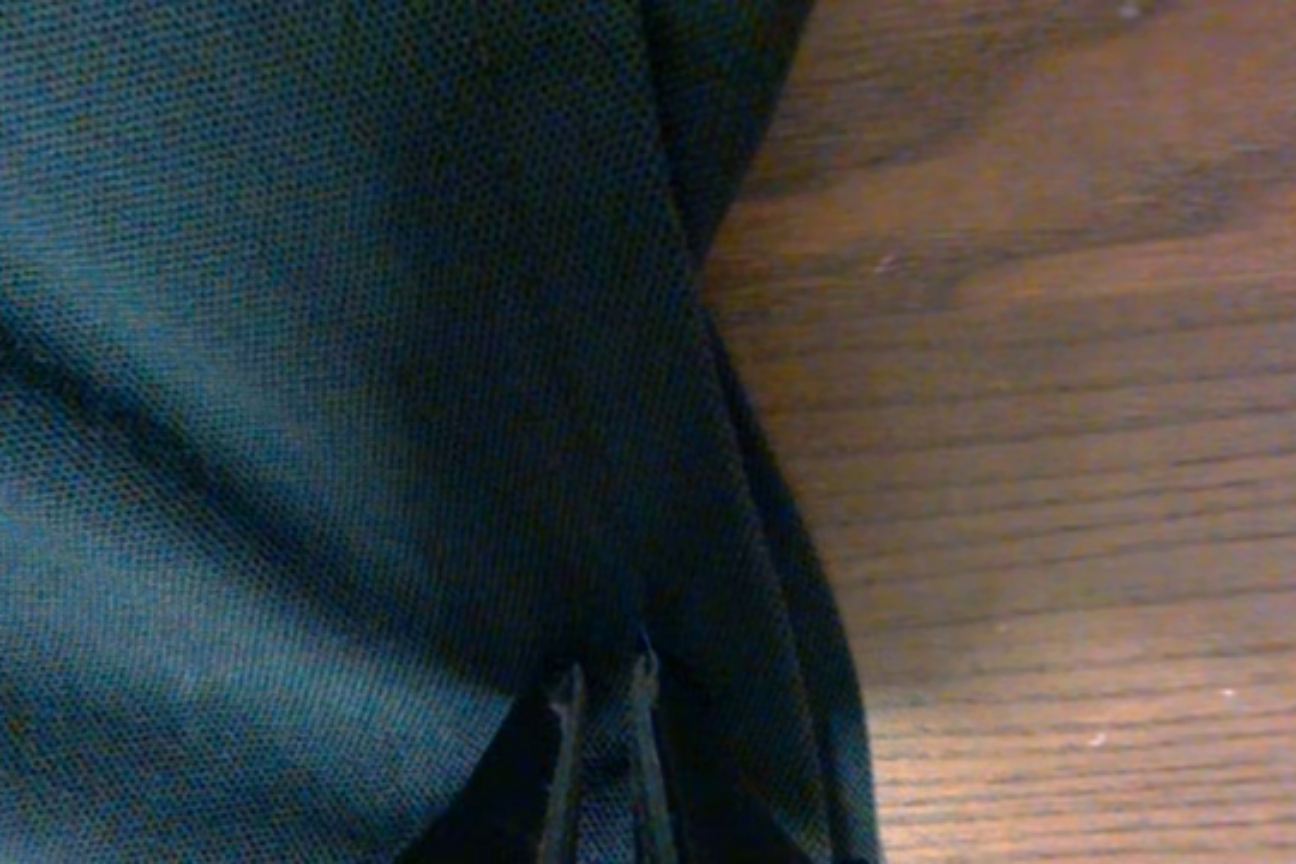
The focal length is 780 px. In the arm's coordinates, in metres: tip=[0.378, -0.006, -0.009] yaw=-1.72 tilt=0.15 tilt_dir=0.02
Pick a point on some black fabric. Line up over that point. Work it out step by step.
Black fabric: pixel (310, 459)
Going straight down, the gripper lands at: (608, 703)
Gap right in the image ≈ -0.034 m
Gap up in the image ≈ 0.031 m
Image right, in the arm's axes = (cos(yaw), sin(yaw)) = (cos(-1.72), sin(-1.72)) = (-0.149, -0.989)
Image up, in the arm's axes = (-sin(yaw), cos(yaw)) = (0.989, -0.149)
Move = gap right * image right + gap up * image up = -0.034 * (-0.149, -0.989) + 0.031 * (0.989, -0.149) = (0.036, 0.029) m
Goal = tip + move = (0.378, -0.006) + (0.036, 0.029) = (0.414, 0.023) m
Distance to move = sqrt(0.036^2 + 0.029^2) = 0.046 m
Lined up already (within 0.02 m)? 0.046 >= 0.02, so no
